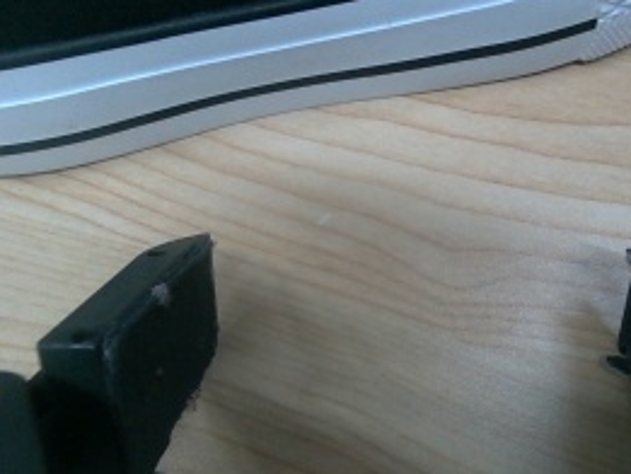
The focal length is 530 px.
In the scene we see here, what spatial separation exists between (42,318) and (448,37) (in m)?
0.10

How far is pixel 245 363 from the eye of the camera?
4.00 inches

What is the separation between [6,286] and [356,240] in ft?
0.24

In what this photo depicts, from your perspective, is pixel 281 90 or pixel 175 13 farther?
pixel 281 90

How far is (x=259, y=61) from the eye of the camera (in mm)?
111

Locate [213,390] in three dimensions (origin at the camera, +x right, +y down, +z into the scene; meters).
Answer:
(-0.019, 0.029, 0.100)

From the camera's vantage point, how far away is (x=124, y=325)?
6.4 cm

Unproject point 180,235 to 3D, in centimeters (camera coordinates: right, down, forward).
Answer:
(-2.9, 0.0, 11.7)

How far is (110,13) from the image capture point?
0.10 meters

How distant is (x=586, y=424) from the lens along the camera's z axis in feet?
0.29

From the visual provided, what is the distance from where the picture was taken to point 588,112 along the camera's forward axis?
12.3 cm

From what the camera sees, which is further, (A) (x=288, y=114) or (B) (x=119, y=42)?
(A) (x=288, y=114)

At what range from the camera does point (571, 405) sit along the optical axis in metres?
0.09

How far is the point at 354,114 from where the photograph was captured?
129 millimetres

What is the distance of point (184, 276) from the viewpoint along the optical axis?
0.08m

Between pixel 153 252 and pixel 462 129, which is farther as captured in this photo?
pixel 462 129

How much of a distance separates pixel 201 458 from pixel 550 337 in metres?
0.07

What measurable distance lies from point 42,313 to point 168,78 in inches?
2.11

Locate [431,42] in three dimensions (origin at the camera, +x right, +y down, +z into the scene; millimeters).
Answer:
(26, -43, 114)
